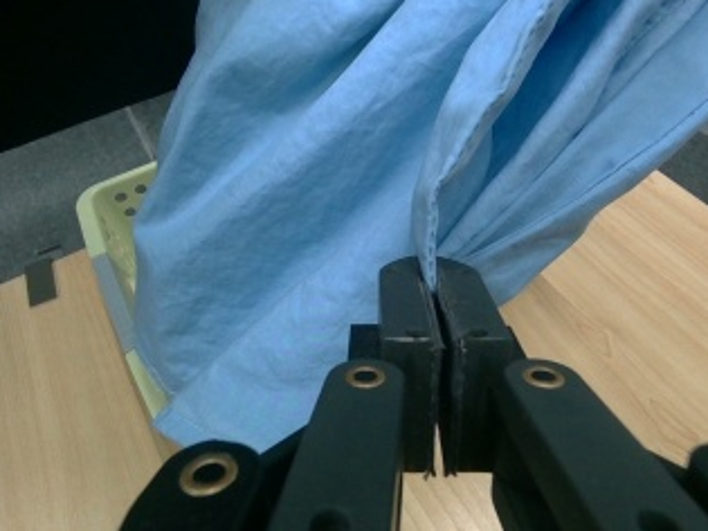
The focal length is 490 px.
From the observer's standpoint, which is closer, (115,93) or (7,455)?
(7,455)

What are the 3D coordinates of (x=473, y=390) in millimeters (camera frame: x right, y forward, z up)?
(19, 77, -20)

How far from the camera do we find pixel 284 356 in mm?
131

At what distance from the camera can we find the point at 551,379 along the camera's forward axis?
2.72 inches

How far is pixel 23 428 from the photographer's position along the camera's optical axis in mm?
341

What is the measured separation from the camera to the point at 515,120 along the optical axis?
0.349 ft

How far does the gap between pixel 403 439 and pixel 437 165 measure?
5.4 centimetres

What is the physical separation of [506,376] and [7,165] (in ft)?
5.594

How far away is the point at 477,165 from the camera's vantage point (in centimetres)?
10.1

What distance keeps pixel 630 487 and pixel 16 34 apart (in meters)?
1.351

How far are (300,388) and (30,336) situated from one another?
34.5 cm

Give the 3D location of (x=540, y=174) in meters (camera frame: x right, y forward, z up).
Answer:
(0.039, 0.100, 0.019)

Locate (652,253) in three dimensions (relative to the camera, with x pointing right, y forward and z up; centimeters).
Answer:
(24.9, 39.1, 1.0)

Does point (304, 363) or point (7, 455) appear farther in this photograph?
point (7, 455)

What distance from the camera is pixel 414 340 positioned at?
78 millimetres

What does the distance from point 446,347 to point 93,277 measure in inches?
15.84

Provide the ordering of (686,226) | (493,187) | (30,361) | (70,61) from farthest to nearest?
(70,61) > (686,226) > (30,361) > (493,187)

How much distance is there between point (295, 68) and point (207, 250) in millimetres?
60

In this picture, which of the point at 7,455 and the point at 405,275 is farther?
the point at 7,455

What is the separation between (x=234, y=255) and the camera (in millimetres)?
145

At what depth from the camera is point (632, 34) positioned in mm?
88

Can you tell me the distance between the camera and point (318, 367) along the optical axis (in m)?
0.128

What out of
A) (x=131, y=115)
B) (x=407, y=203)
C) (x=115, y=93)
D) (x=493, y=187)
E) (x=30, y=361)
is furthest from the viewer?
(x=131, y=115)
